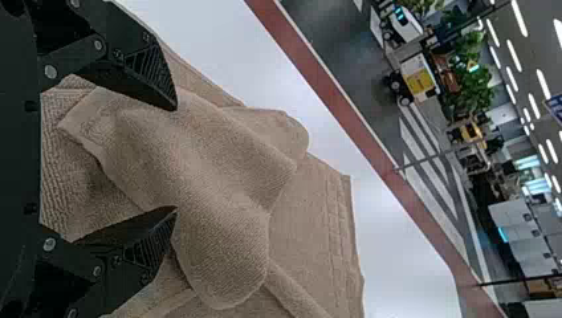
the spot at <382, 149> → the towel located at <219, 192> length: 3.48 metres
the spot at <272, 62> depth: 0.48 metres
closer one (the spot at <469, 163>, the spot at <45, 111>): the spot at <45, 111>
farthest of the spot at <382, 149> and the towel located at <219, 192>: the spot at <382, 149>
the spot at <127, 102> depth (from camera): 0.25 metres
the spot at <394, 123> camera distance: 4.39 metres
